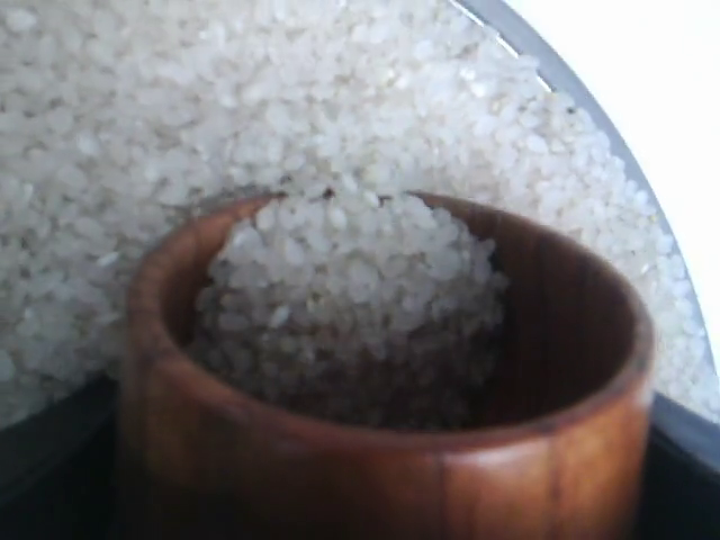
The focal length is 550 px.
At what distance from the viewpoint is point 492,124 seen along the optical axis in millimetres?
126

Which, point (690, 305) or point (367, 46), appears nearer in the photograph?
point (367, 46)

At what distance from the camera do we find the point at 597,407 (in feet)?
0.217

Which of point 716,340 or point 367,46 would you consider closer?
point 367,46

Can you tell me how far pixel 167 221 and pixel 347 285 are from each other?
1.35 inches

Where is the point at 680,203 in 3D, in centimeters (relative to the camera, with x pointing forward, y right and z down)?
(15.9, 9.1, -1.3)

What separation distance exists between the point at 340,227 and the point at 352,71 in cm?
3.5

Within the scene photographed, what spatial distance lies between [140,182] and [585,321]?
82mm

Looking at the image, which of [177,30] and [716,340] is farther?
[716,340]

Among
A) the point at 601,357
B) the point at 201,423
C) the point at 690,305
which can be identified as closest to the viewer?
the point at 201,423

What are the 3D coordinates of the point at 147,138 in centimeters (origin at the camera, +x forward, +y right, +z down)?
(9.8, -3.7, -1.9)

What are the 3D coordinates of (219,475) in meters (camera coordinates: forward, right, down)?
(0.063, -0.016, 0.026)

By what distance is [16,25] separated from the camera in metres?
0.093

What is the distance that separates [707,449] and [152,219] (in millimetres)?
92

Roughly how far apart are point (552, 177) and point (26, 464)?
4.57 inches

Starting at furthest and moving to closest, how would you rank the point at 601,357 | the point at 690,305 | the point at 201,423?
1. the point at 690,305
2. the point at 601,357
3. the point at 201,423

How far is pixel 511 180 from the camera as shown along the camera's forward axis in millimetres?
128

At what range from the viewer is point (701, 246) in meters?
0.161

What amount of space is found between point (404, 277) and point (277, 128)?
0.038m

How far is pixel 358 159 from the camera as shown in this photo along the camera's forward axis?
0.374 feet

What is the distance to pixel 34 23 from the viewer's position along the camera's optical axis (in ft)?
0.306

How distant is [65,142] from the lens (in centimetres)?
9.4

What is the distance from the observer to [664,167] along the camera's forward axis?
6.19 inches
